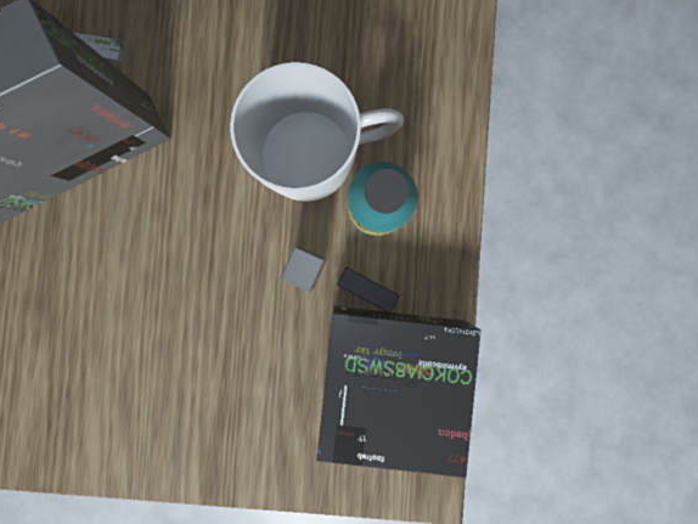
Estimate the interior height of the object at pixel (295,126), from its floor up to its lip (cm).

10.8

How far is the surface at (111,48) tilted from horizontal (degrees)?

0

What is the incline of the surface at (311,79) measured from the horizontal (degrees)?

89

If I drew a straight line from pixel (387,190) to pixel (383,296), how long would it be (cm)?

12.7

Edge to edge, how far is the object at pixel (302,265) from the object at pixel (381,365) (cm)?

2.4

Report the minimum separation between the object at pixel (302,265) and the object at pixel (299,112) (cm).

3.9

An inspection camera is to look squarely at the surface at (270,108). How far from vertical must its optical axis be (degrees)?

87

